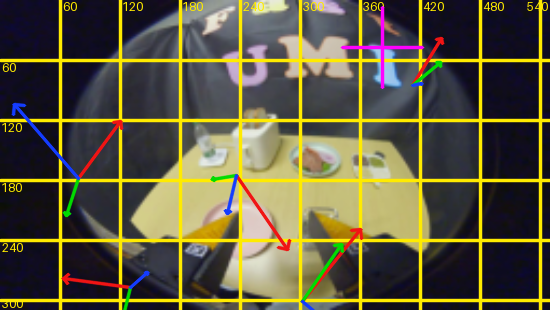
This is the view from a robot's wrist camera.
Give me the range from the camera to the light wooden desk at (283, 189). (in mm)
That's 455 millimetres.
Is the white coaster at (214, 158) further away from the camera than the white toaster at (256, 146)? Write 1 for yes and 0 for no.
1
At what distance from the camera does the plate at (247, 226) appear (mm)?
342 millimetres.
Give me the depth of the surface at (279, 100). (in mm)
Its depth is about 693 millimetres.
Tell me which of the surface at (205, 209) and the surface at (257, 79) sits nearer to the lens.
The surface at (205, 209) is closest.
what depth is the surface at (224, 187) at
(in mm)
Approximately 477 millimetres.
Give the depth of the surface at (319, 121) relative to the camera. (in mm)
Maybe 714 millimetres.
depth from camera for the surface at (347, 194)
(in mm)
406 millimetres.
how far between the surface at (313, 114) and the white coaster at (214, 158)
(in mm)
They're about 560 millimetres apart.
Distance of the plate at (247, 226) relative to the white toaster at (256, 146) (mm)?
288 millimetres
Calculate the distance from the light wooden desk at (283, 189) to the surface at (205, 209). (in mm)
Around 278 millimetres.
